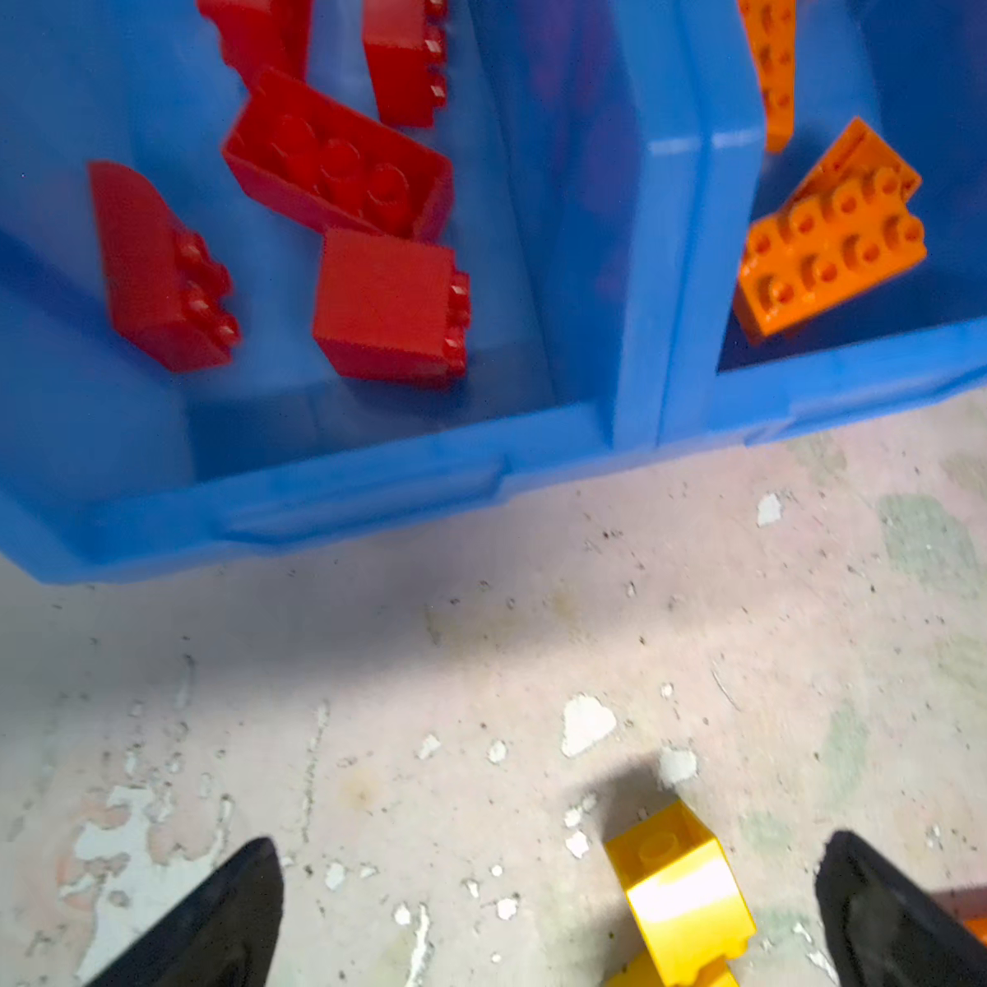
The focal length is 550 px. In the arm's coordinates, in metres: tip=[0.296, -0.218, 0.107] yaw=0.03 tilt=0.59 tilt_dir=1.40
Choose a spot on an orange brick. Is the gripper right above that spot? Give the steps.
Orange brick: pixel (845, 238)
Where the gripper would land: (514, 717)
Gap right in the picture ≈ 0.102 m
Gap up in the picture ≈ 0.144 m
Picture right, in the arm's axes = (cos(yaw), sin(yaw)) = (cos(0.03), sin(0.03)) = (1.000, 0.030)
Picture up, in the arm's axes = (-sin(yaw), cos(yaw)) = (-0.030, 1.000)
Move = gap right * picture right + gap up * picture up = 0.102 * (1.000, 0.030) + 0.144 * (-0.030, 1.000) = (0.098, 0.147) m
New position = tip + move = (0.296, -0.218) + (0.098, 0.147) = (0.394, -0.071) m
Distance to move = sqrt(0.098^2 + 0.147^2) = 0.177 m
Lined up (within 0.02 m)? 0.177 >= 0.02, so no
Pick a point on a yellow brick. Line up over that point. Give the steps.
Yellow brick: pixel (669, 861)
Where the gripper would land: (514, 717)
Gap right in the picture ≈ 0.044 m
Gap up in the picture ≈ -0.034 m
Picture right, in the arm's axes = (cos(yaw), sin(yaw)) = (cos(0.03), sin(0.03)) = (1.000, 0.030)
Picture up, in the arm's axes = (-sin(yaw), cos(yaw)) = (-0.030, 1.000)
Move = gap right * picture right + gap up * picture up = 0.044 * (1.000, 0.030) + (-0.034) * (-0.030, 1.000) = (0.045, -0.033) m
New position = tip + move = (0.296, -0.218) + (0.045, -0.033) = (0.341, -0.251) m
Distance to move = sqrt(0.045^2 + (-0.033)^2) = 0.056 m
Lined up to begin with (within 0.02 m)? 0.056 >= 0.02, so no
